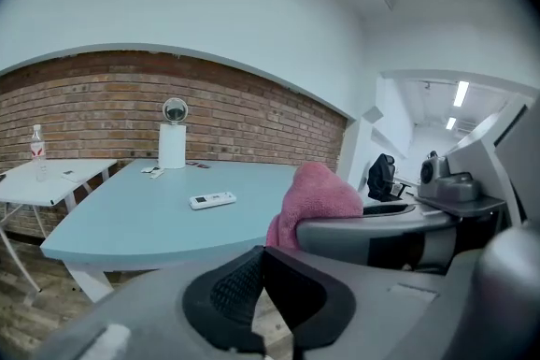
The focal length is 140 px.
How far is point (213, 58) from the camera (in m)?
0.687
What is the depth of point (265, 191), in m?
0.551
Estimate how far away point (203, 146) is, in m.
0.900
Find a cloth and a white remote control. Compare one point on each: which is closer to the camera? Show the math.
Cloth: at (312, 207), depth ≈ 10.4 cm
White remote control: at (212, 201), depth ≈ 36.5 cm
Depths: 10.4 < 36.5
Answer: cloth
